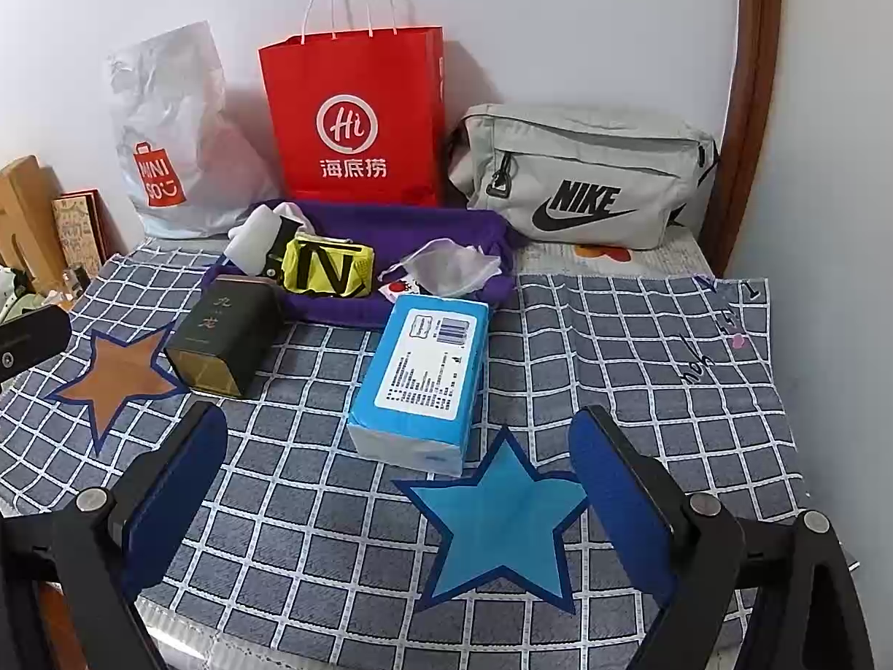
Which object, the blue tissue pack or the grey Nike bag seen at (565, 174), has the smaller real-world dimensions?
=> blue tissue pack
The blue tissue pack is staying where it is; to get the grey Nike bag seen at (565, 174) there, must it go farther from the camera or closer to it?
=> closer
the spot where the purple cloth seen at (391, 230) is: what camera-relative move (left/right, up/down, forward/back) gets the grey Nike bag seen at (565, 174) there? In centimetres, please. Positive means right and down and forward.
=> (-22.7, 6.7, 8.9)
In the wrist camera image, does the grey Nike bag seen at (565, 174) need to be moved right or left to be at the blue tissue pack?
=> left
